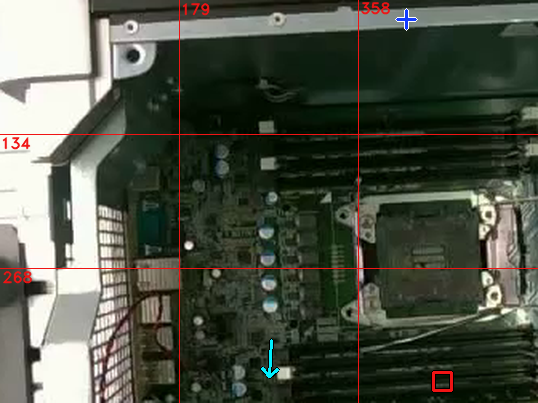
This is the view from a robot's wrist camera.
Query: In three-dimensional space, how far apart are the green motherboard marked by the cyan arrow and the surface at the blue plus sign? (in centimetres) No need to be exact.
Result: 22 centimeters
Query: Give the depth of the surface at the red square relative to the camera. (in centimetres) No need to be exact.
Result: 35 centimeters
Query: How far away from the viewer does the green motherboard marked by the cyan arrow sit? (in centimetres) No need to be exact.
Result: 35 centimeters
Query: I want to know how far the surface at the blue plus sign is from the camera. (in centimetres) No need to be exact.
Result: 22 centimeters
